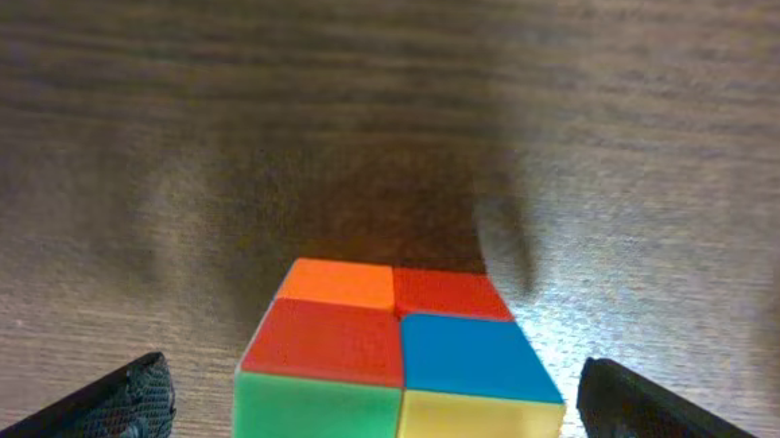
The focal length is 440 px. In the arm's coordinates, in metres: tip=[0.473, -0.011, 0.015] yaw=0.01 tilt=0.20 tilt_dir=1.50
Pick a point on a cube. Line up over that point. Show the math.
Cube: pixel (399, 380)
Spot straight below the gripper: (379, 330)
Offset right in the image: about 0.002 m
Offset up in the image: about 0.018 m (measured parallel to the ground, though from here the point appears below the landing spot)
Image right, in the arm's axes = (cos(yaw), sin(yaw)) = (cos(0.01), sin(0.01)) = (1.000, 0.010)
Image up, in the arm's axes = (-sin(yaw), cos(yaw)) = (-0.010, 1.000)
Move = offset right * image right + offset up * image up = 0.002 * (1.000, 0.010) + 0.018 * (-0.010, 1.000) = (0.002, 0.018) m
Target = tip + move = (0.473, -0.011) + (0.002, 0.018) = (0.475, 0.007) m
Length of the move = sqrt(0.002^2 + 0.018^2) = 0.018 m
Lined up before moving (within 0.02 m)? 0.018 < 0.02, so yes
